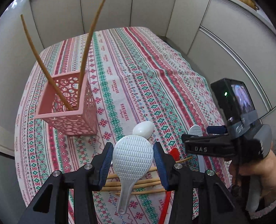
pixel (201, 166)/the red utensil seen at (166, 199) closer to camera: The red utensil seen at (166, 199).
pixel (202, 163) camera range: 197 mm.
viewer distance to the white rice paddle seen at (132, 159): 109 mm.
distance pixel (201, 166) to the pink lattice holder seen at (70, 107): 295 mm.
the pink lattice holder seen at (70, 107) z-depth: 179 mm.
distance between pixel (72, 128) and the red utensil seen at (166, 199): 216 mm.
